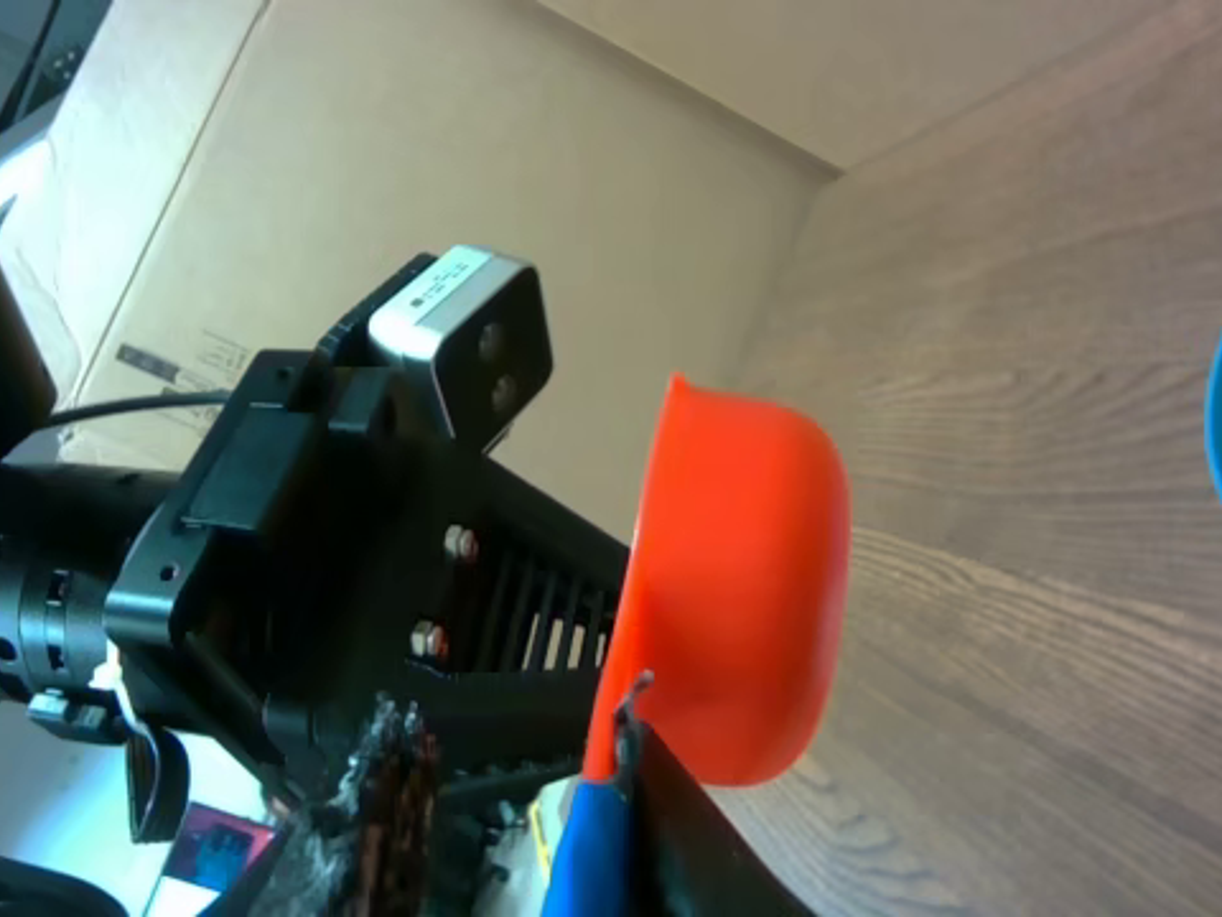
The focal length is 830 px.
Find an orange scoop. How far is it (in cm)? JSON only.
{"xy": [739, 569], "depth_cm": 10.2}
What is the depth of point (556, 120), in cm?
91.8
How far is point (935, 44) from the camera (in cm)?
63.6
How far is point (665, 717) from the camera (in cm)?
10.7
